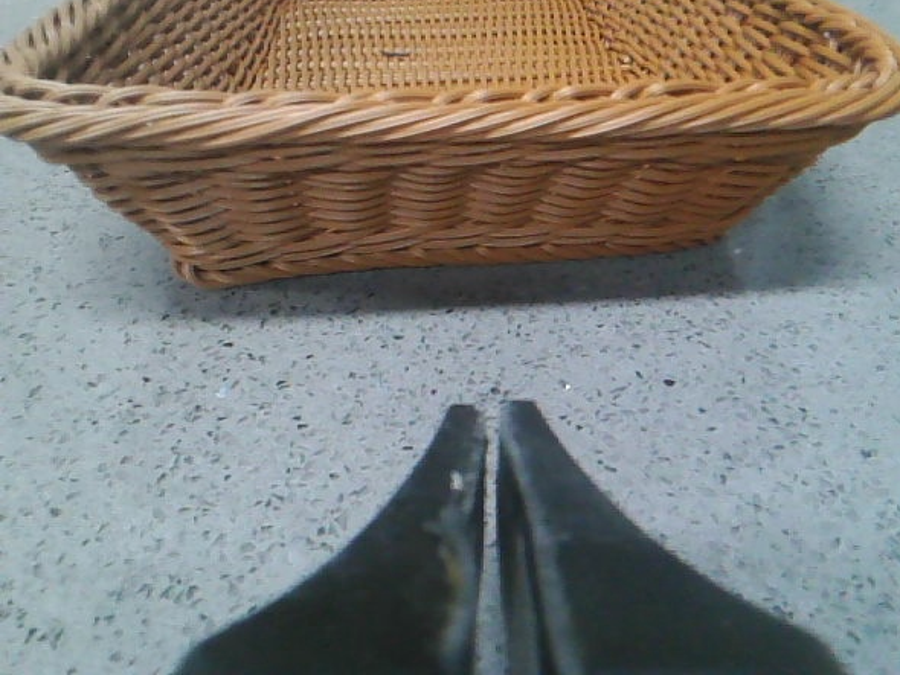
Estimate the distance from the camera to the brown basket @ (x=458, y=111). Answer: 17.1 cm
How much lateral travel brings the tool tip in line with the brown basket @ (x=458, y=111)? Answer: left 0.6 cm
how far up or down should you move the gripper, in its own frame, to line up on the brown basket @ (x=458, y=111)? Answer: up 4.7 cm
